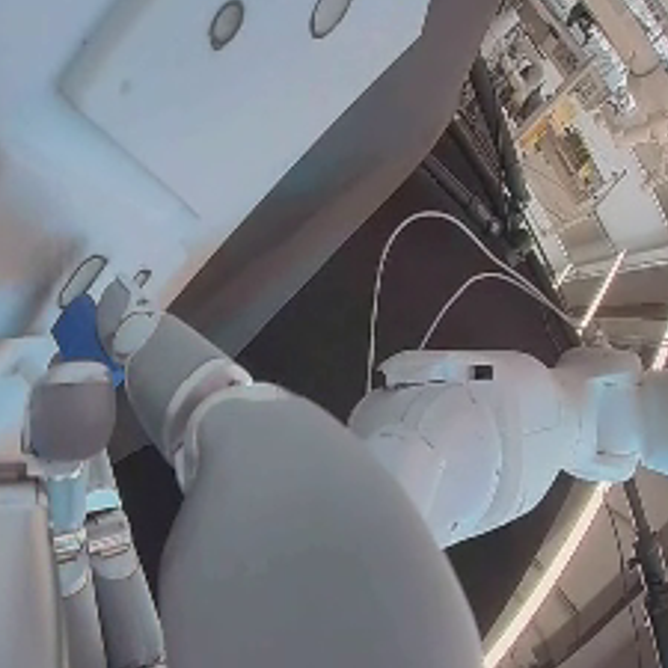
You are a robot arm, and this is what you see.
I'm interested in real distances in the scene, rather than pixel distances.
<question>What distance is there between the point at (x=221, y=244) and the point at (x=464, y=60)?</question>
<answer>11.5 inches.</answer>
<question>From this vantage point, how far off is the point at (x=464, y=60)?</question>
<answer>14.6 inches.</answer>
<question>Which lies at the greater depth: the point at (x=375, y=191) or the point at (x=126, y=66)?</question>
<answer>The point at (x=375, y=191).</answer>
<question>Is distance camera to the point at (x=221, y=244) smaller than 23 inches? (Y/N)</question>
<answer>Y.</answer>
<question>Depth estimate for the point at (x=75, y=227), please.</question>
<answer>4.1 inches.</answer>
<question>Farther one, the point at (x=60, y=218) or the point at (x=449, y=43)?</question>
<answer>The point at (x=449, y=43).</answer>
